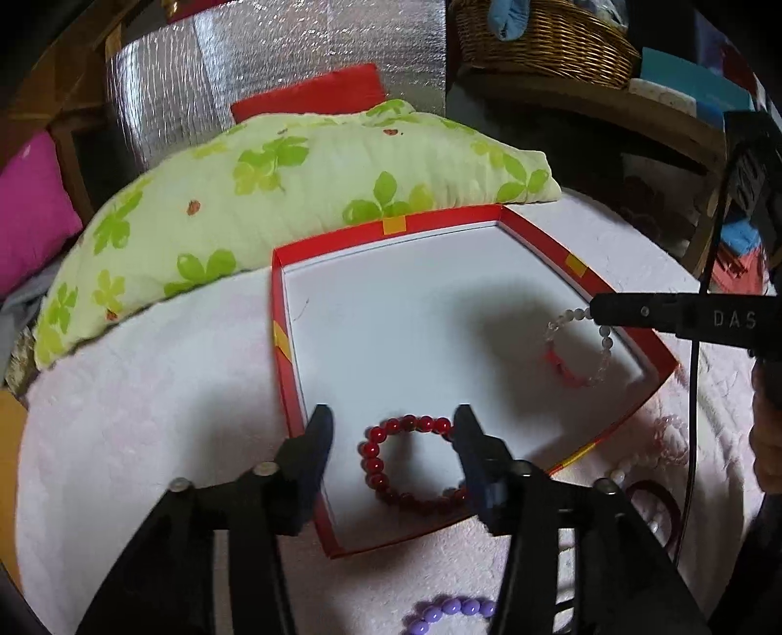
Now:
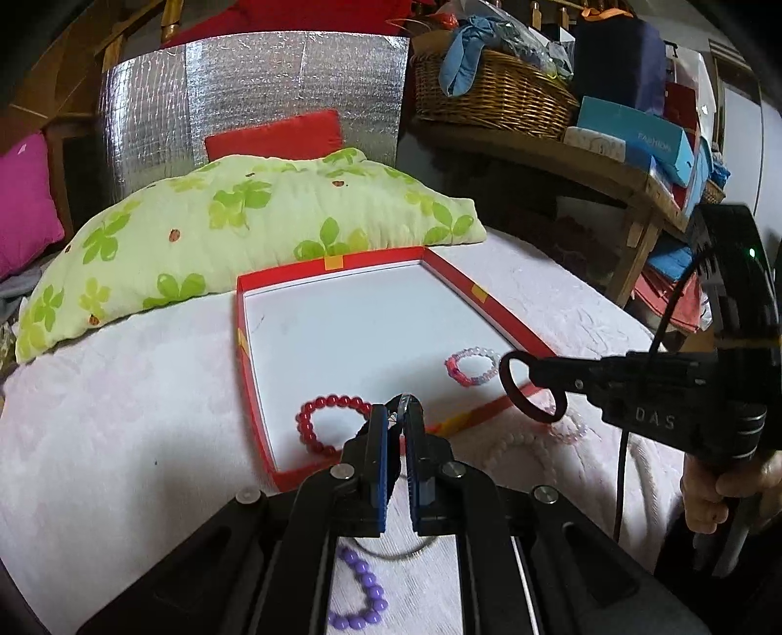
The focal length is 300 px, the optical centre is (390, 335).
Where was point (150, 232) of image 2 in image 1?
[165, 208]
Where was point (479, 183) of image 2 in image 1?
[536, 139]
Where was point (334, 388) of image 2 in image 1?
[410, 402]
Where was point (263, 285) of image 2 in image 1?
[307, 257]
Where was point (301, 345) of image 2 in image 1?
[360, 337]
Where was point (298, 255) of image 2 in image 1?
[349, 218]
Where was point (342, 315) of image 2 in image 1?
[411, 293]
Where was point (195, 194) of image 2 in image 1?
[216, 158]
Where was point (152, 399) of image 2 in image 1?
[172, 415]
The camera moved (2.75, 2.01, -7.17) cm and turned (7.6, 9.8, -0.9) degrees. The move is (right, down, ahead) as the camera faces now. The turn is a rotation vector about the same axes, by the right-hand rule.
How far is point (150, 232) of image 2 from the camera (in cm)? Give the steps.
Match in image 1: (165, 208)
Lens distortion: too large to triangulate
Depth ≈ 29.7 cm
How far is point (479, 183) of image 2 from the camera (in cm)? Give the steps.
Match in image 1: (536, 139)
Lens distortion: too large to triangulate
Depth ≈ 103.8 cm
